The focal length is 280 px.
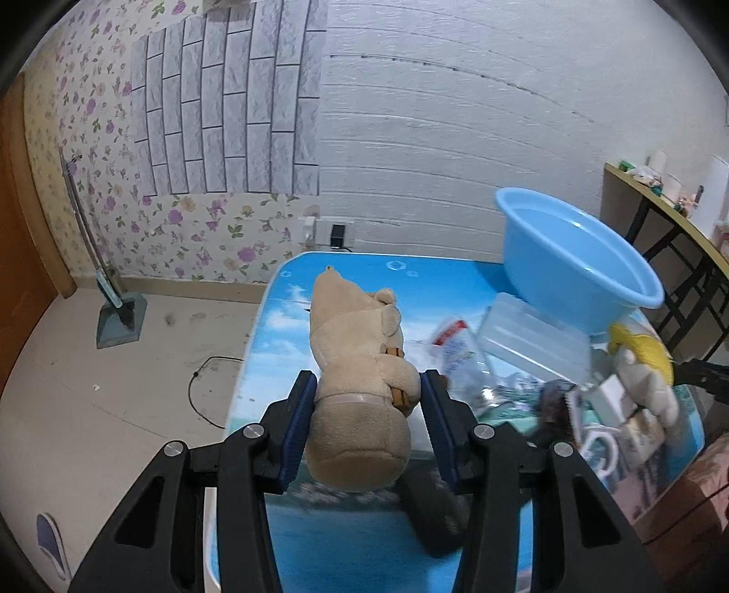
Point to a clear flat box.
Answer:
[533, 342]

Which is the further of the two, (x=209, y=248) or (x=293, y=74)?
(x=209, y=248)

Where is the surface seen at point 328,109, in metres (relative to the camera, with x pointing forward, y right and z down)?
(0.574, -0.095, -0.490)

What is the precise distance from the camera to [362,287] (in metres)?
0.29

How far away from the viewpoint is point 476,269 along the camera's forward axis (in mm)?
336

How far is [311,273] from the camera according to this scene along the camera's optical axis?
11.95 inches

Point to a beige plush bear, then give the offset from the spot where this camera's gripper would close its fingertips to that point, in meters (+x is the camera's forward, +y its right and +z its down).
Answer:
(359,365), offset (-0.016, -0.002, -0.010)

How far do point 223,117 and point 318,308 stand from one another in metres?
0.76

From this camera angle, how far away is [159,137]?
57.1cm

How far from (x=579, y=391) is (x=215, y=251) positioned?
3.384 ft

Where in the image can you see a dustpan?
(121, 319)

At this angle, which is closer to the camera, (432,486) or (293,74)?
(432,486)

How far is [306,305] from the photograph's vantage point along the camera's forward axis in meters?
0.27

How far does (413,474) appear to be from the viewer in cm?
13.4

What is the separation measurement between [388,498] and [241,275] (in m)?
0.97

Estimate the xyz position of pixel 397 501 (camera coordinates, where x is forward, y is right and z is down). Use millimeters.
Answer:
(139, 19, 120)

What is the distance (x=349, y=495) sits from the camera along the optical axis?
0.463 feet

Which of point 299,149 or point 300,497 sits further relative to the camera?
point 299,149

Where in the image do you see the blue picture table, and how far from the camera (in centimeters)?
(328,543), 11.7 centimeters

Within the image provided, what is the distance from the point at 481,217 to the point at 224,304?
3.209 ft

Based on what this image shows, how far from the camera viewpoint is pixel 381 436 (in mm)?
91
